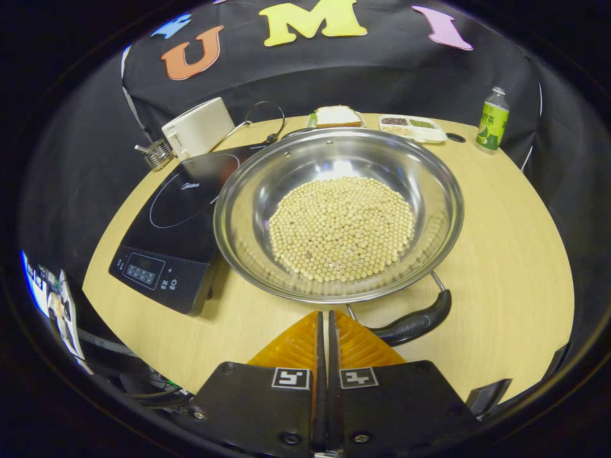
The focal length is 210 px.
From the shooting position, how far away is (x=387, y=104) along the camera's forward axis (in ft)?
1.884

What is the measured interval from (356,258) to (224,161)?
1.047ft

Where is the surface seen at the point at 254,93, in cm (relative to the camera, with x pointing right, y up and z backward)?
(-20.3, 57.4, -59.1)

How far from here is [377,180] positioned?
277 mm

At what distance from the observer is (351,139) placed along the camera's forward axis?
279 millimetres

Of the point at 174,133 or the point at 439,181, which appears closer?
the point at 439,181

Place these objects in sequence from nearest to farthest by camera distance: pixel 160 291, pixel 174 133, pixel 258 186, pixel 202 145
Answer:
pixel 160 291 < pixel 258 186 < pixel 174 133 < pixel 202 145

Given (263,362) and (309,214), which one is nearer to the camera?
(263,362)

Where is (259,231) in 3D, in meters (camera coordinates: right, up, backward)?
(-0.058, -0.003, -0.256)

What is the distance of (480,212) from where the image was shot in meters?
0.228

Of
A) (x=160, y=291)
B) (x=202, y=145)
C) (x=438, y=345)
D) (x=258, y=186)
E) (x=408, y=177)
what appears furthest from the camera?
(x=202, y=145)

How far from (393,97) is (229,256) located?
76.7cm

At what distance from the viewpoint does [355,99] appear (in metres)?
0.587

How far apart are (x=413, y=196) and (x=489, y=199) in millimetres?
167

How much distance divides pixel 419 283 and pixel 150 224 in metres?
0.409

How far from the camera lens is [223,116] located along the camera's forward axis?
1.811ft

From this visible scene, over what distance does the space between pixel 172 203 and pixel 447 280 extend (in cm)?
42.9

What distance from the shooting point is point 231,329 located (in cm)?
20.7

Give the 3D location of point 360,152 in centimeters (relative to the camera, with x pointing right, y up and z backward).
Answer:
(8.1, 13.1, -28.3)

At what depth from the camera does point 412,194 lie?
0.788ft

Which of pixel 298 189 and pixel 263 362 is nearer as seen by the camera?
pixel 263 362

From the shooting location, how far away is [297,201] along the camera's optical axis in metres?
0.284

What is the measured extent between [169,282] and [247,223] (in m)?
0.130
